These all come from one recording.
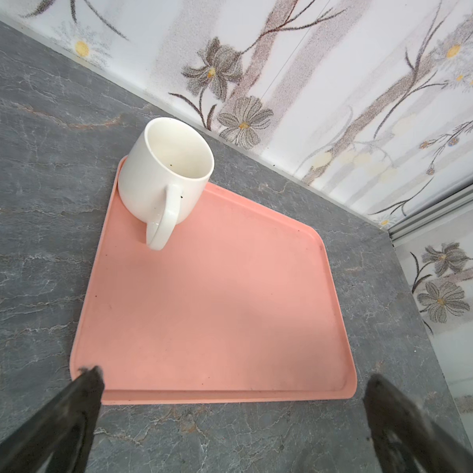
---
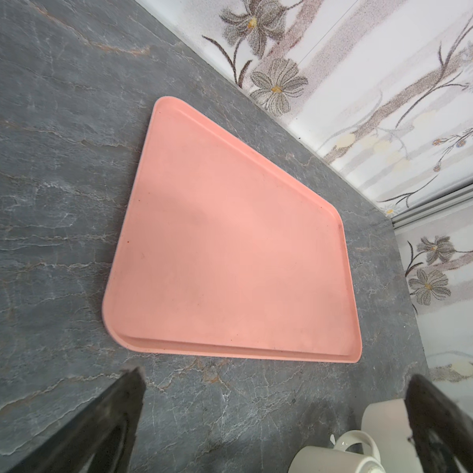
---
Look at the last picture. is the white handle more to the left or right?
right
